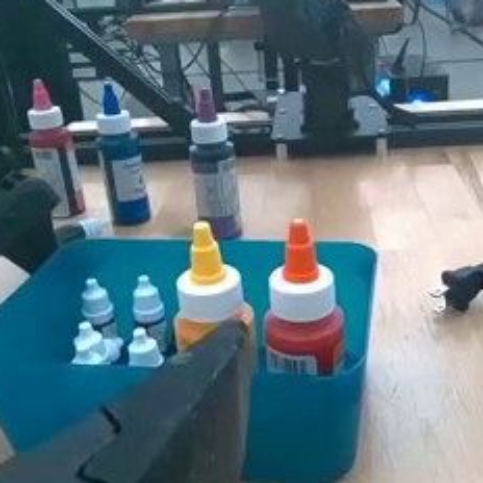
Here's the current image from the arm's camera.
Turn the picture a quarter turn counterclockwise: would the cap at [144, 342] be below or above the red-capped bottle at [302, 321]?
below
Pushing the teal tray at [38, 392] from its left side in the image, would it travel toward the edge or the middle of the photo?
the middle
If this photo were rotated 180 degrees, would the teal tray at [38, 392] end up left of centre?
no
